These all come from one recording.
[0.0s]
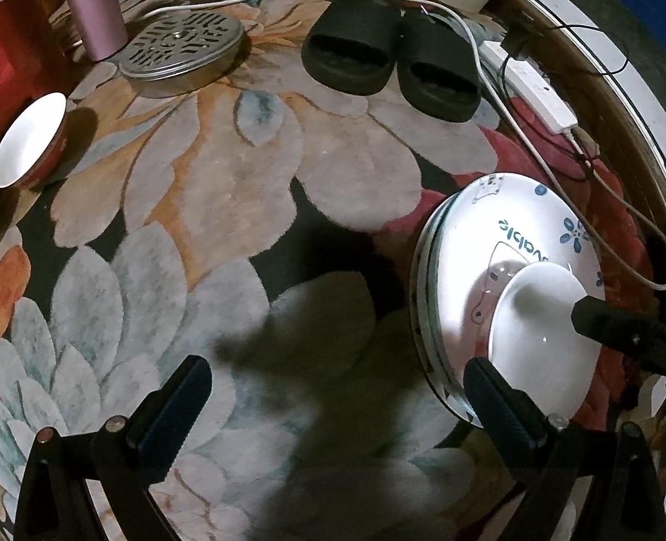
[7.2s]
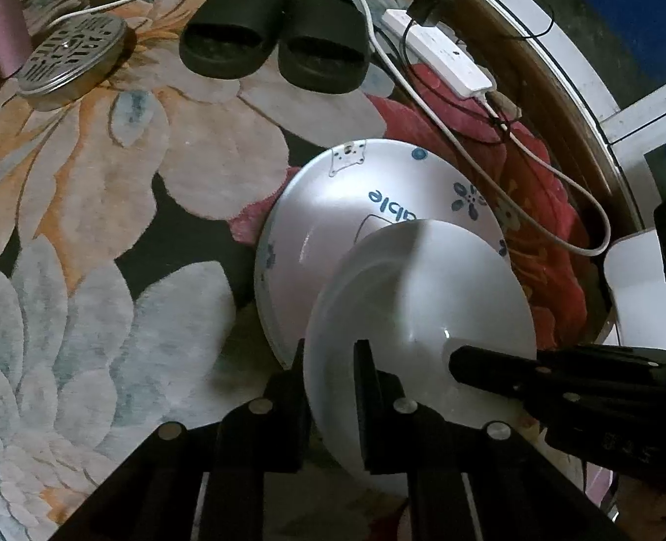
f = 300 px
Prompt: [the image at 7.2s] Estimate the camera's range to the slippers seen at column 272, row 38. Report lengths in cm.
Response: ~23.4 cm

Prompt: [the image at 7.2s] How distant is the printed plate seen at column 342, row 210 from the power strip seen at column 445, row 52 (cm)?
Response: ~33.3 cm

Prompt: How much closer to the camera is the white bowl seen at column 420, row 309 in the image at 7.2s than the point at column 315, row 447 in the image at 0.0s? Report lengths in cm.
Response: 3.4 cm

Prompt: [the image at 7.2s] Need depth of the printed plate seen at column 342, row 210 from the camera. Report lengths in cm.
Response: ~20.3 cm

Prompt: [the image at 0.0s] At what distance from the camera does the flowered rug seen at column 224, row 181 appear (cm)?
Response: ~22.0 cm

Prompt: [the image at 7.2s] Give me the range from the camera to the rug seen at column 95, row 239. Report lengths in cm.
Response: ~17.4 cm

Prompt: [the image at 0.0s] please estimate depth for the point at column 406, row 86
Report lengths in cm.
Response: ~26.7 cm

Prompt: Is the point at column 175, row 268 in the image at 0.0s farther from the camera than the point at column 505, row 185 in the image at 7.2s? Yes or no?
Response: no

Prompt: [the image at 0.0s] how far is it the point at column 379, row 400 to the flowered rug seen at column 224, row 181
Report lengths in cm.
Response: ~20.1 cm

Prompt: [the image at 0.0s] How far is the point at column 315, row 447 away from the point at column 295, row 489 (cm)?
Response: ~3.7 cm

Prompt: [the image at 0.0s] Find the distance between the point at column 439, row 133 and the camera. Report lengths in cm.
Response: ~27.1 cm

